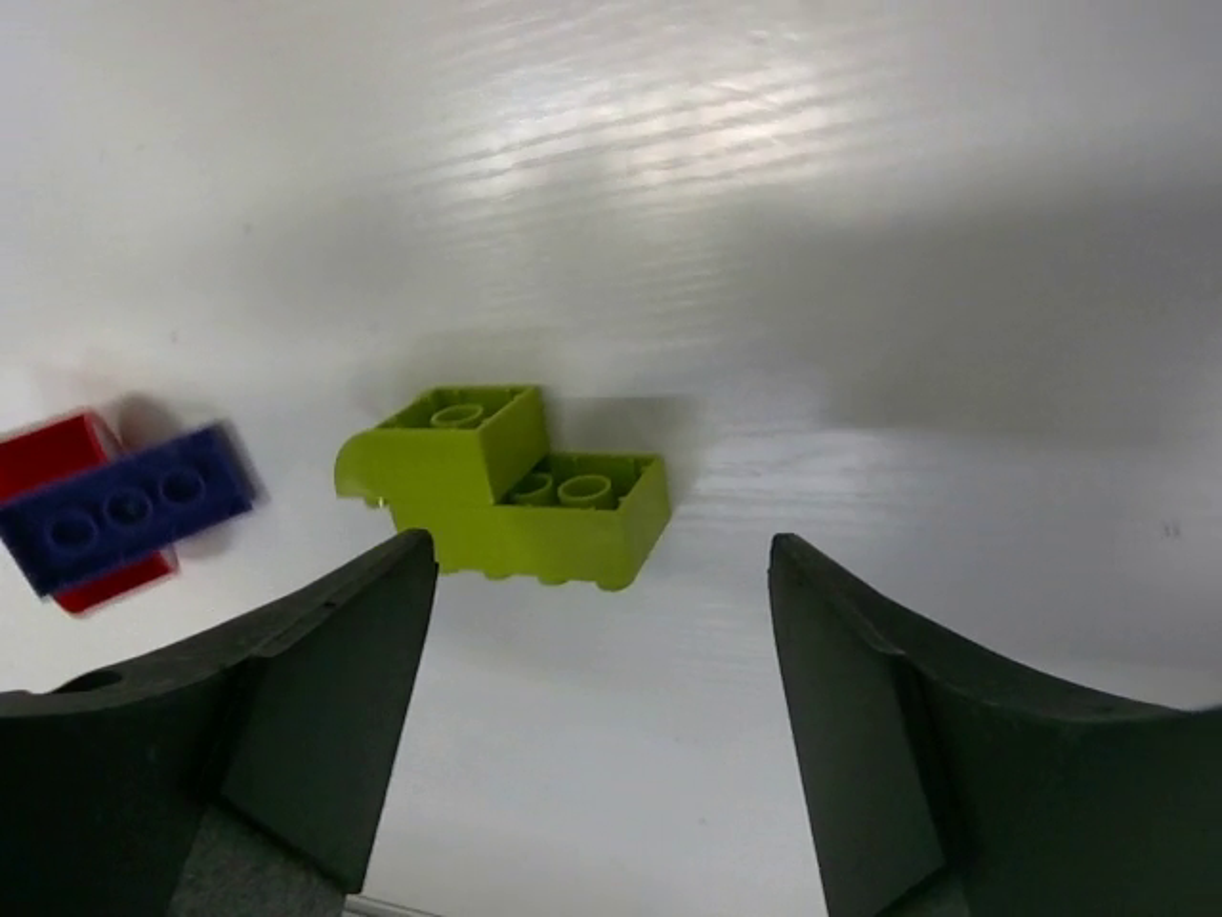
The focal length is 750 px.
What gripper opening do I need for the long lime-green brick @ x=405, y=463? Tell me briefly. Roughly 0.049 metres.
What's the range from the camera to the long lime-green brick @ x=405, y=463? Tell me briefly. Close to 0.177 metres.
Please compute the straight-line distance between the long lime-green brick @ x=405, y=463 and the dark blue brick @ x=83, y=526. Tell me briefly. Roughly 0.127 metres in a straight line.
